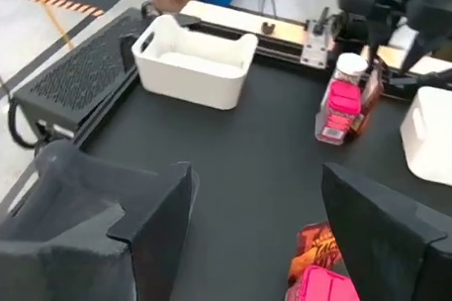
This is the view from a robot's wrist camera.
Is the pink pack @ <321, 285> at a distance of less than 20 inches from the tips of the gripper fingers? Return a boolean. True
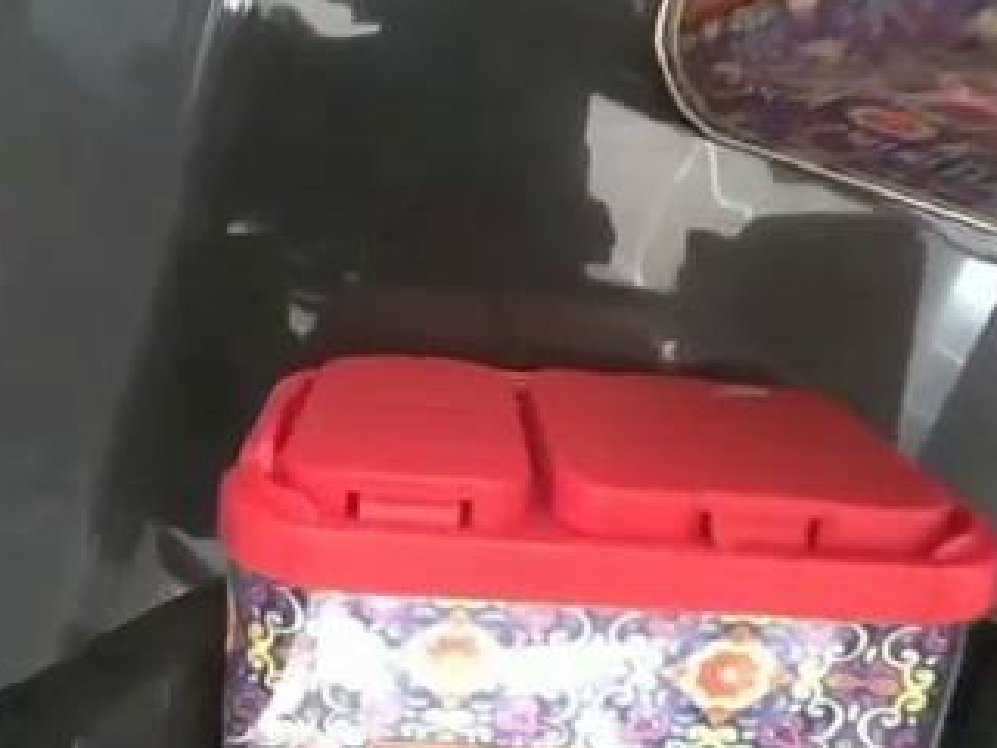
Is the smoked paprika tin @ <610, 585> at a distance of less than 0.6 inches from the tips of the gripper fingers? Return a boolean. False
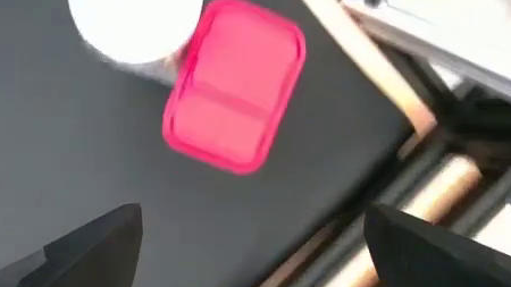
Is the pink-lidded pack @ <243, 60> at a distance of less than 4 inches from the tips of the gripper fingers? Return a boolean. True
